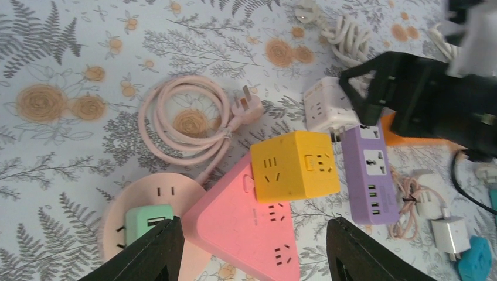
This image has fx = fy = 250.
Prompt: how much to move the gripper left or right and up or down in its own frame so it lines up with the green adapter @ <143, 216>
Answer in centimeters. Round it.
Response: Left: 7 cm / down: 5 cm.

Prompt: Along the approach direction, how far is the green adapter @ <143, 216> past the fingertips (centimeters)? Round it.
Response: 6 cm.

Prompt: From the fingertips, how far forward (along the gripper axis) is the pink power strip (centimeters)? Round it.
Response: 10 cm.

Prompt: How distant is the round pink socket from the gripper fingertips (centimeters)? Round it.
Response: 15 cm.

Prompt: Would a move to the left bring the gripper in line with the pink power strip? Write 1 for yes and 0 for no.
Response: 1

